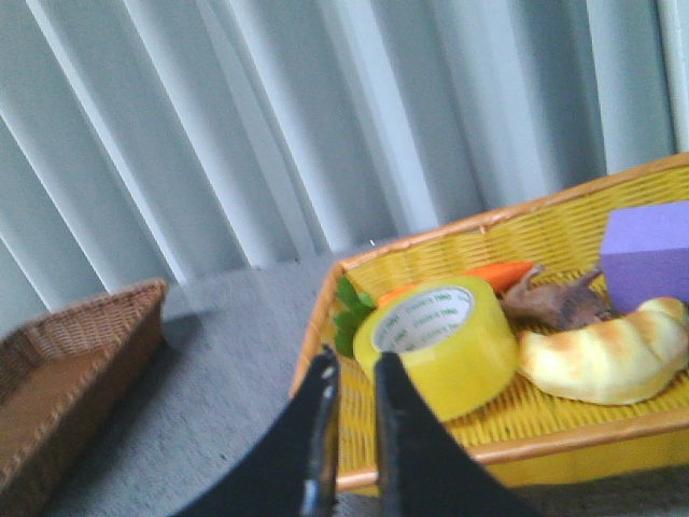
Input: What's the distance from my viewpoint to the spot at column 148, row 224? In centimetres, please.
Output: 80.2 centimetres.
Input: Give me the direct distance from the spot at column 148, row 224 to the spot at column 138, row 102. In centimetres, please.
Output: 17.9 centimetres or so.
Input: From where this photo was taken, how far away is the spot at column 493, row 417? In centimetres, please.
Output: Depth: 9.3 centimetres.
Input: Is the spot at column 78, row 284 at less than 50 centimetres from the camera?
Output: no
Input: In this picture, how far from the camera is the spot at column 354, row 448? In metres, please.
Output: I'd say 0.352 metres.
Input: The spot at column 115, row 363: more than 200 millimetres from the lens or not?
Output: yes
